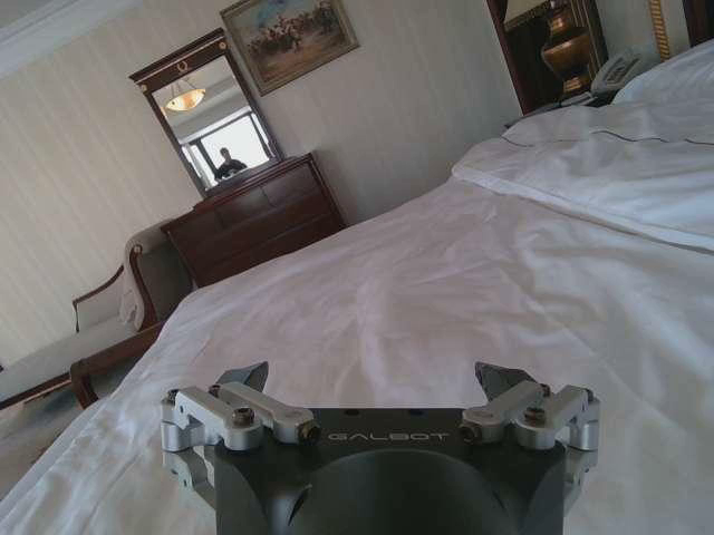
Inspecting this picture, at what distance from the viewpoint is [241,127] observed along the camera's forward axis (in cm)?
324.0

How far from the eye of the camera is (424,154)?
11.056 ft

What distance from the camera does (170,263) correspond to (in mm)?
3189

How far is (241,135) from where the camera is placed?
3.26m

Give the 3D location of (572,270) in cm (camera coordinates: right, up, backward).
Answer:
(31.2, 0.1, -61.3)

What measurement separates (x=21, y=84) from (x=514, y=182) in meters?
3.65

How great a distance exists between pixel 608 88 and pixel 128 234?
332.6cm

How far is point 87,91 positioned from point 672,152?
364.8cm

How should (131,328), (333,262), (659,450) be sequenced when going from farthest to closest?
(131,328), (333,262), (659,450)

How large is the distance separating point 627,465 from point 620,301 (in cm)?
23.3

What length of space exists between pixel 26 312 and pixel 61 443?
2891 millimetres

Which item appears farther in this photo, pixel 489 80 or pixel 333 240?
pixel 489 80

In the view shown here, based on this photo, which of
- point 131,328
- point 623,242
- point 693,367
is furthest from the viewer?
point 131,328

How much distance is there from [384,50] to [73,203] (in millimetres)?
2647

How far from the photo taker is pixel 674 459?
0.32 metres

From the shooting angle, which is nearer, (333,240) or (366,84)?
(333,240)

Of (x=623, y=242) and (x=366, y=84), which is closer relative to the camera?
(x=623, y=242)

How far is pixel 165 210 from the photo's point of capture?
342.4 cm

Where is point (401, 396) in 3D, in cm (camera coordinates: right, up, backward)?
(6.1, -15.5, -54.0)

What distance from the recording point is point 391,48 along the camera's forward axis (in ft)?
10.30

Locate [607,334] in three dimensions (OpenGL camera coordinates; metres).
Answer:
(0.283, -0.070, -0.480)

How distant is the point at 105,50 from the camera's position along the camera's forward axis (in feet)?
10.09

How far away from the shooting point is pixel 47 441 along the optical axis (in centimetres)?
272.7
